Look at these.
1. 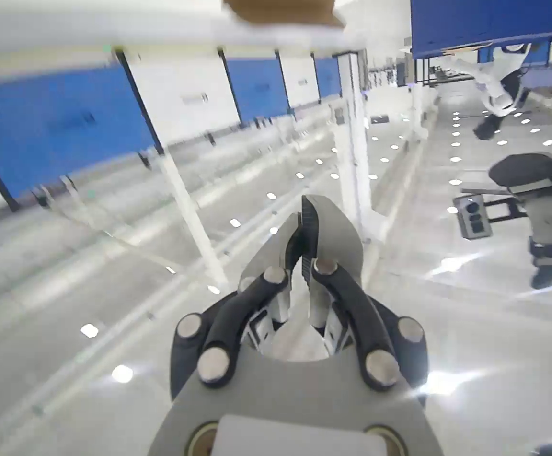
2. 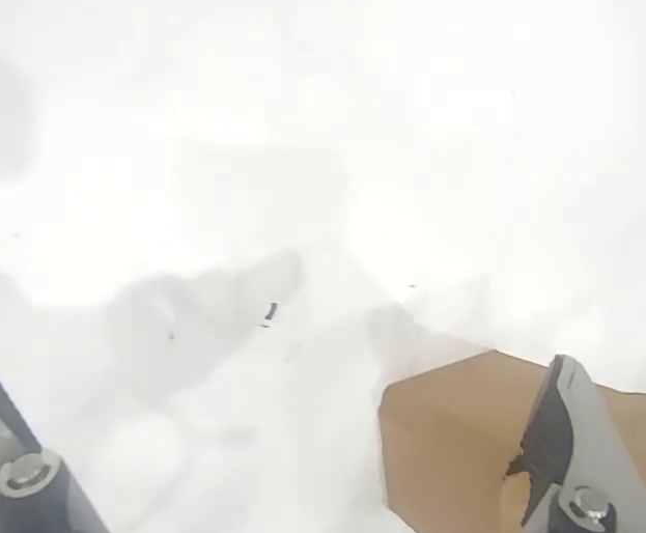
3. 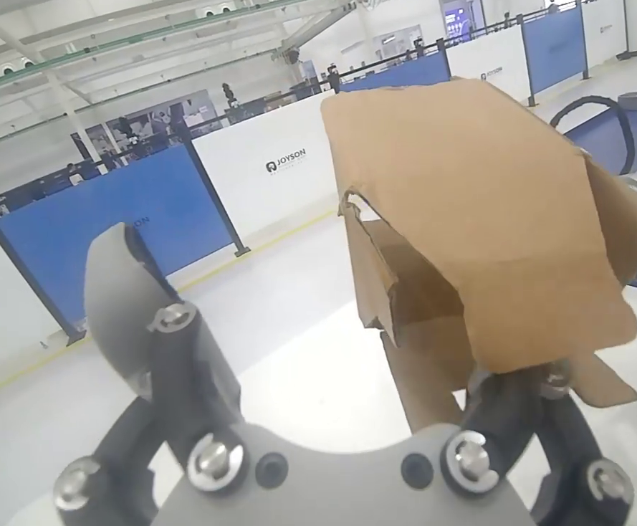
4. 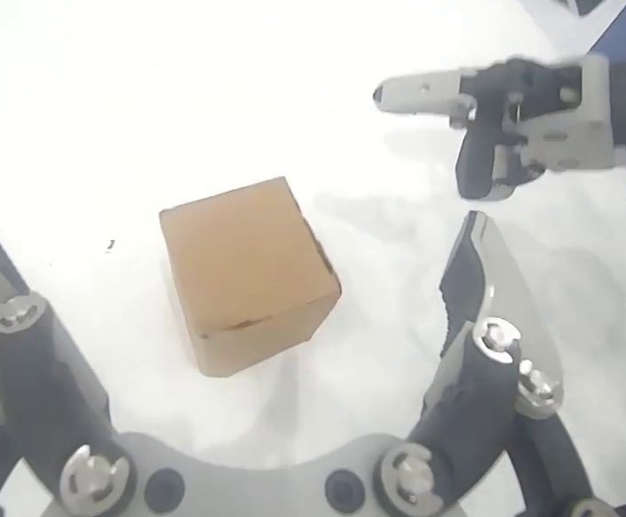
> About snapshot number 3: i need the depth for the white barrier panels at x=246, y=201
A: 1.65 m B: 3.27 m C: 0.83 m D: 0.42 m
B
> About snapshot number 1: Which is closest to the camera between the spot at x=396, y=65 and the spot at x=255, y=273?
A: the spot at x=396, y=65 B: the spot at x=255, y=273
B
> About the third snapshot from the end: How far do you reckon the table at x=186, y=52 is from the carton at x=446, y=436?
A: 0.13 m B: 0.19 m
B
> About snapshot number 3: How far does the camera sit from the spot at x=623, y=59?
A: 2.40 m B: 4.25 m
B
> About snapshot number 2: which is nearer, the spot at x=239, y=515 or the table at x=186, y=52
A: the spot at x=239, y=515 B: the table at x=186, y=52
B
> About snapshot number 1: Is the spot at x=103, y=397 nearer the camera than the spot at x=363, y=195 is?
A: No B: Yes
B
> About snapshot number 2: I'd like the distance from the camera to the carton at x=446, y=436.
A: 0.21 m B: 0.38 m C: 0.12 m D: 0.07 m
A
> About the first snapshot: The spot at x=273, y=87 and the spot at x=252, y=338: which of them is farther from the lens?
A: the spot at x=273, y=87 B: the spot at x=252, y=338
A
